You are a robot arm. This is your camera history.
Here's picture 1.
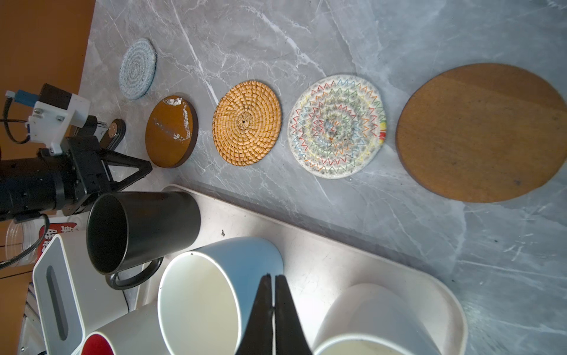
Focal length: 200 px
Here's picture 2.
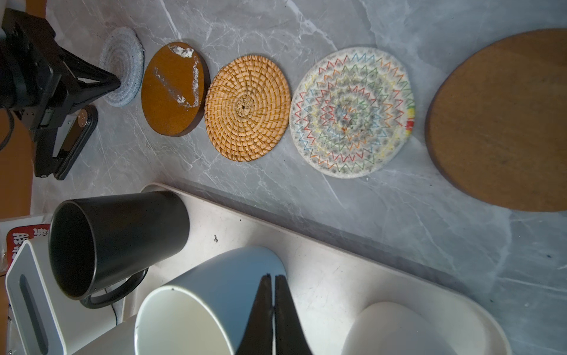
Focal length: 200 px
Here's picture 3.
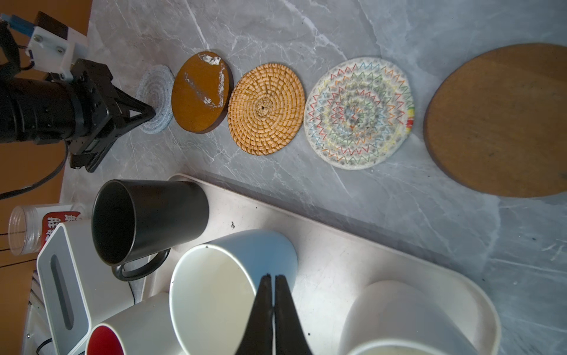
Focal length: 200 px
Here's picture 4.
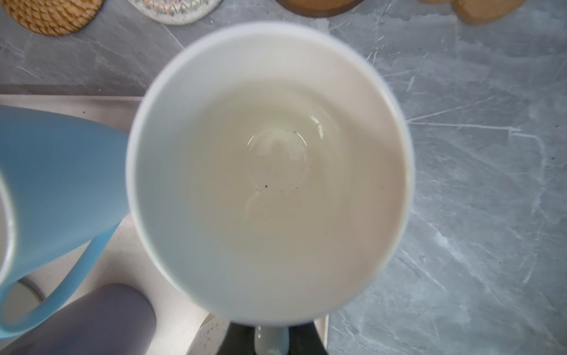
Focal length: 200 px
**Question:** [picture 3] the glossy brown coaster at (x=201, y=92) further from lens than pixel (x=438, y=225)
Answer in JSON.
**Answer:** {"result": true}

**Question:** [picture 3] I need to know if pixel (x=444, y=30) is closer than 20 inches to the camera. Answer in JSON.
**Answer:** {"result": true}

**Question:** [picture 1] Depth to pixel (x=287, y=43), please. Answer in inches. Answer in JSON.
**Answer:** {"result_in": 10.1}

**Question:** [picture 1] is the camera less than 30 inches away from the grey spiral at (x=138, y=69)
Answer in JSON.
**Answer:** {"result": true}

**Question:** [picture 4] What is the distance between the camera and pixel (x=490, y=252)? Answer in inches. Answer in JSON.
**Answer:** {"result_in": 6.8}

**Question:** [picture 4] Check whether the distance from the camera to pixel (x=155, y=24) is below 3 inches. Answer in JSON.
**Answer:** {"result": false}

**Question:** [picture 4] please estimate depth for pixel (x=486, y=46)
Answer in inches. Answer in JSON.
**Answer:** {"result_in": 6.0}

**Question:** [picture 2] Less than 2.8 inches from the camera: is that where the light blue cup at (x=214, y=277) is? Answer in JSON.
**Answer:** {"result": false}

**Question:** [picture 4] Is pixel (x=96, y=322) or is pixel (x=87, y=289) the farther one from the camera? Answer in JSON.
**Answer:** {"result": "pixel (x=87, y=289)"}

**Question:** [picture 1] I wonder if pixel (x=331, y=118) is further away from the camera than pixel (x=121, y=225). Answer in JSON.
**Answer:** {"result": false}

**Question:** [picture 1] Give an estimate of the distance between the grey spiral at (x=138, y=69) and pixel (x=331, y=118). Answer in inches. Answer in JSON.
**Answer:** {"result_in": 14.8}

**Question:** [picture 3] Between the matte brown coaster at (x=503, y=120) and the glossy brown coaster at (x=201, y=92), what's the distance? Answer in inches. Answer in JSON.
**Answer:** {"result_in": 12.5}

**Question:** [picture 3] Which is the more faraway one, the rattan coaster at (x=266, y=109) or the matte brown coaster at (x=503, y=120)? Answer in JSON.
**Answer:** {"result": "rattan coaster"}

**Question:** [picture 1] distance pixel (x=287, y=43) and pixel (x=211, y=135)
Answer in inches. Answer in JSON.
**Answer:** {"result_in": 6.2}

